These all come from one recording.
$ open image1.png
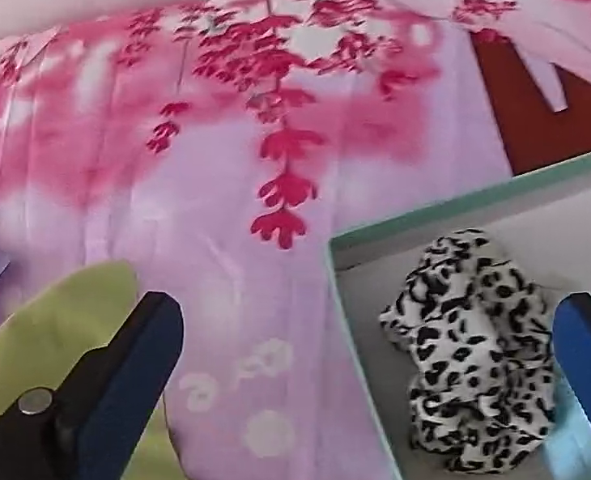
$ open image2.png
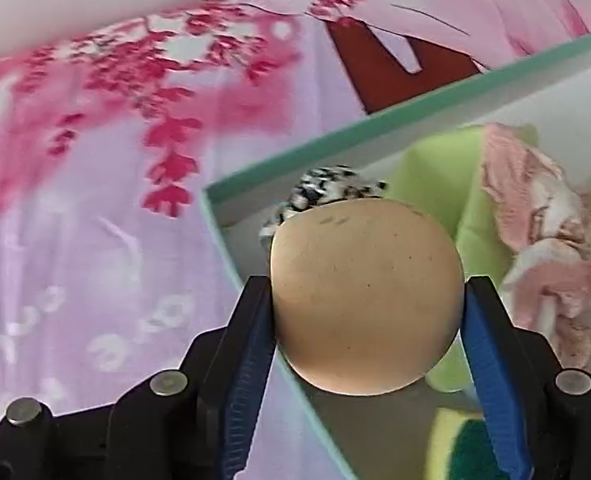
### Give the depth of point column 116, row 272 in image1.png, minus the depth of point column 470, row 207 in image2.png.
3.4 cm

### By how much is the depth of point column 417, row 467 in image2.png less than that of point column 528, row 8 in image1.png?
10.0 cm

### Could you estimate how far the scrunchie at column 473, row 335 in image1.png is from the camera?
14.6 cm

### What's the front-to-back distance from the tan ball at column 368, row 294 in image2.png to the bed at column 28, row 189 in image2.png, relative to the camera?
12.6 cm

